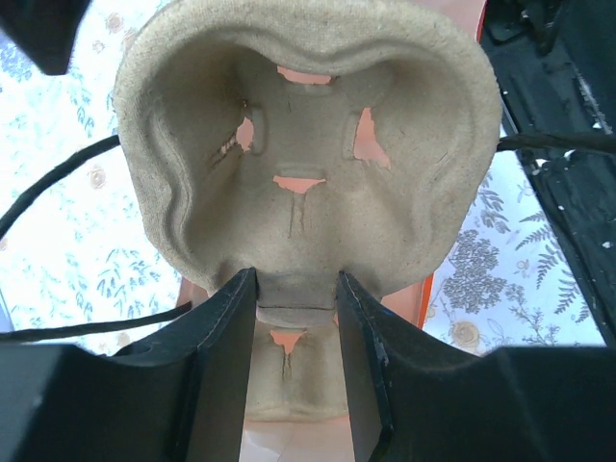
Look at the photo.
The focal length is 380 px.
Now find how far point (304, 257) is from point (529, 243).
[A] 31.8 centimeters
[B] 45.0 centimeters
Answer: [A] 31.8 centimeters
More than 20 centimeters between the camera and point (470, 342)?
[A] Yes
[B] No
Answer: [A] Yes
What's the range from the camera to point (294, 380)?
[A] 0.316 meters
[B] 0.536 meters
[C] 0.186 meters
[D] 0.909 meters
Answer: [C] 0.186 meters
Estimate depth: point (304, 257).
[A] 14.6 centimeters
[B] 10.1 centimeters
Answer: [A] 14.6 centimeters
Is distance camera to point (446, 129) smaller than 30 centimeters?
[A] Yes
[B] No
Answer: [A] Yes
